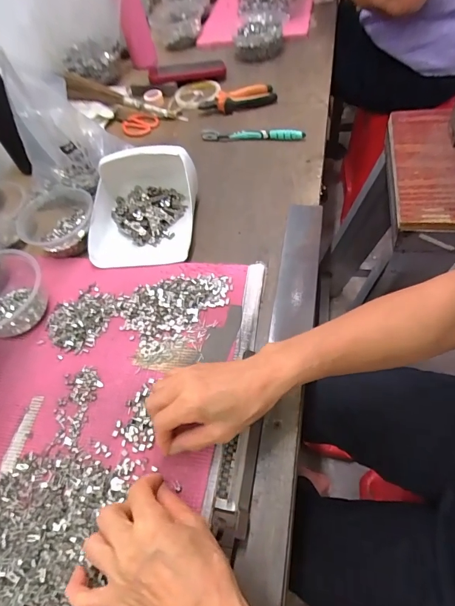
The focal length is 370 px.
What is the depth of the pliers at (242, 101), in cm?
75.0
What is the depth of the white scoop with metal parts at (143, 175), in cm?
54.5
